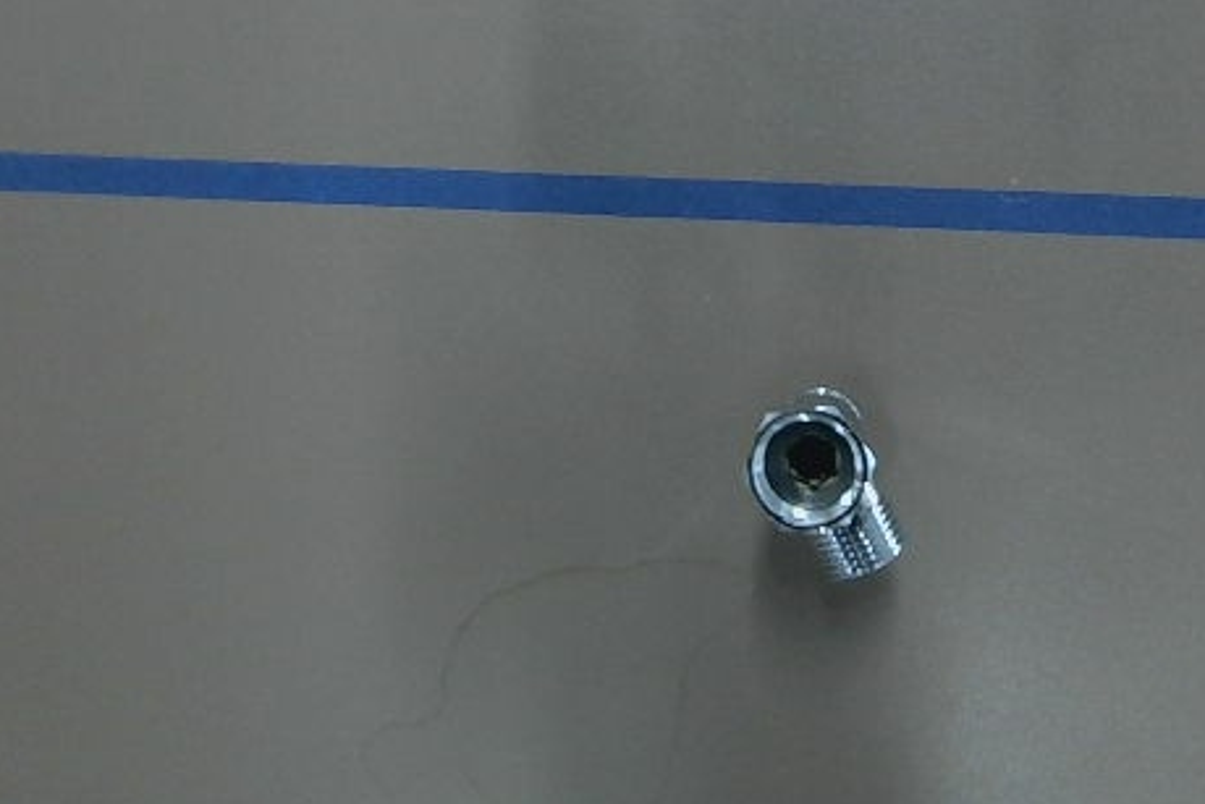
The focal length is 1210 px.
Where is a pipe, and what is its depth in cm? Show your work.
Position in the image: (829, 498)
Endpoints: (767, 514), (875, 468)
Size in pixels = √((875 - 767)² + (514 - 468)²) = 117 px
Physical size ≈ 2.4 cm
Distance = focal length · physical size / size in pixels = 1210 · 2.4 / 117 = 24.8 cm
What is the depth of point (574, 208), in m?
0.306
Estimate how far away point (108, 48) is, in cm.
31.7
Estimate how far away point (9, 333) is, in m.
0.317
